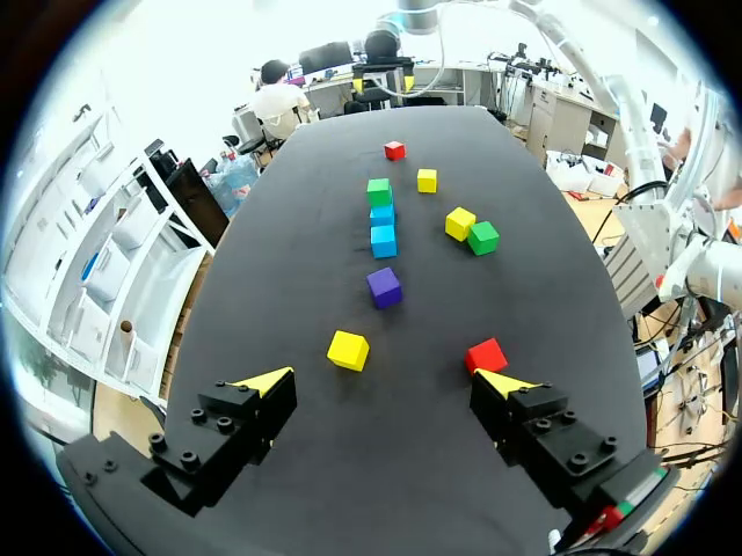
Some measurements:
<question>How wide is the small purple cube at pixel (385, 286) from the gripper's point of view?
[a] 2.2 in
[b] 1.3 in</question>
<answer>b</answer>
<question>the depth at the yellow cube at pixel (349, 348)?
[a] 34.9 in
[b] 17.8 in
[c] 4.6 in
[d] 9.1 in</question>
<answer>d</answer>
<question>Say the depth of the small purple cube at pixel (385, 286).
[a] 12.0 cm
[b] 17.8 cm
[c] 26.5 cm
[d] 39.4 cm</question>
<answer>c</answer>
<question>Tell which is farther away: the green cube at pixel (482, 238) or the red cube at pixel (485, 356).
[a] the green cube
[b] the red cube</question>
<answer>a</answer>
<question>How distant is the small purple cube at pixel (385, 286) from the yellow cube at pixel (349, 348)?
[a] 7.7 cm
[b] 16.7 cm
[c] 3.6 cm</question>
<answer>a</answer>
